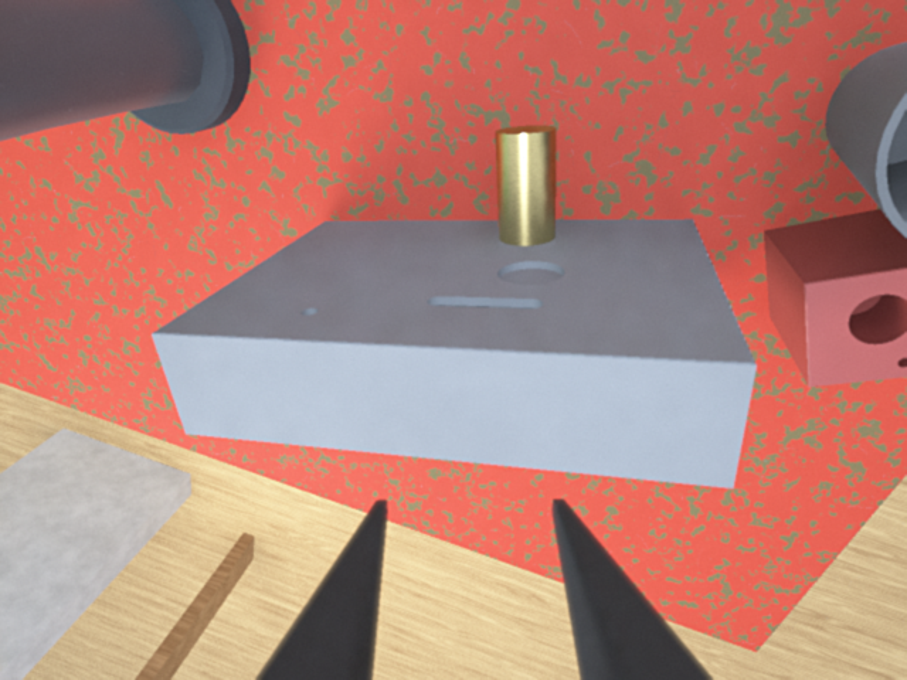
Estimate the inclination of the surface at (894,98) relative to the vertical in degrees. approx. 6 degrees
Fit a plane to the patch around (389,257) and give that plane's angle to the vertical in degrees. approx. 0 degrees
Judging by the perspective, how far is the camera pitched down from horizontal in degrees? approx. 59 degrees
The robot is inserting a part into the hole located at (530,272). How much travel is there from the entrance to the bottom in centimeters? approx. 0.4 cm
